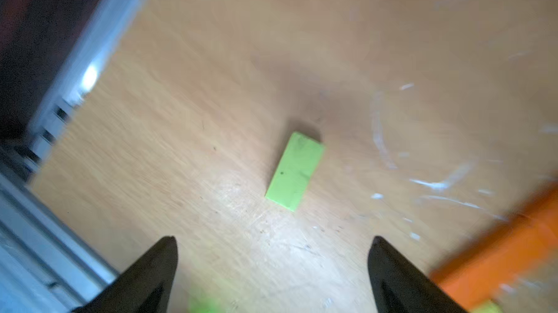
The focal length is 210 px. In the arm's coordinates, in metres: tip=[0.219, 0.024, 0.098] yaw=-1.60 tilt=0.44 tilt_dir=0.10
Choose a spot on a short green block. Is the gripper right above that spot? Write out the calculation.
Short green block: pixel (295, 172)
Going straight down, the gripper lands at: (272, 189)
Error right in the picture ≈ 0.020 m
Error up in the picture ≈ 0.014 m
Picture right, in the arm's axes = (cos(yaw), sin(yaw)) = (cos(-1.60), sin(-1.60)) = (-0.029, -1.000)
Picture up, in the arm's axes = (-sin(yaw), cos(yaw)) = (1.000, -0.029)
Move = error right × picture right + error up × picture up = 0.020 × (-0.029, -1.000) + 0.014 × (1.000, -0.029) = (0.013, -0.020) m
Goal = tip + move = (0.219, 0.024) + (0.013, -0.020) = (0.232, 0.004) m
Length of the move = √(0.013² + (-0.020)²) = 0.024 m
Lined up (within 0.02 m)? 0.024 ≥ 0.02, so no
